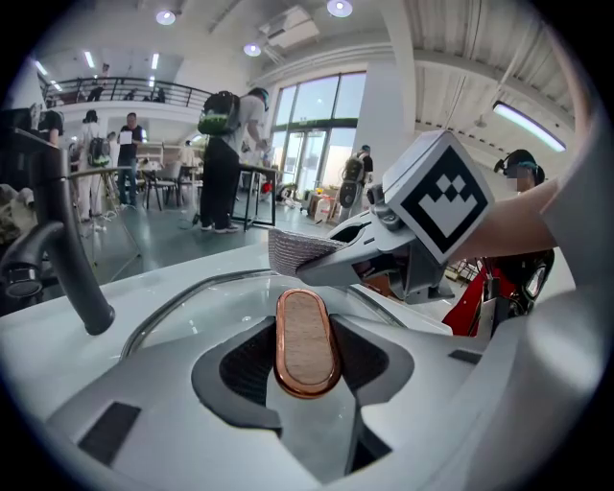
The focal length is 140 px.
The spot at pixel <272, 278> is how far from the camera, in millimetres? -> I'd say 226 millimetres.
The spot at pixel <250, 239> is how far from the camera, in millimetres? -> I'd say 1478 millimetres.
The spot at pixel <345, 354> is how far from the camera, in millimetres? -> I'd say 78 millimetres.
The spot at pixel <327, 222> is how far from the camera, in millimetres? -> I'd say 2824 millimetres.
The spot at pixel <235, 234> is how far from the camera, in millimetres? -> I'd say 1514 millimetres.
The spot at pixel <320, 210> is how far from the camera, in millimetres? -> I'd say 2777 millimetres.
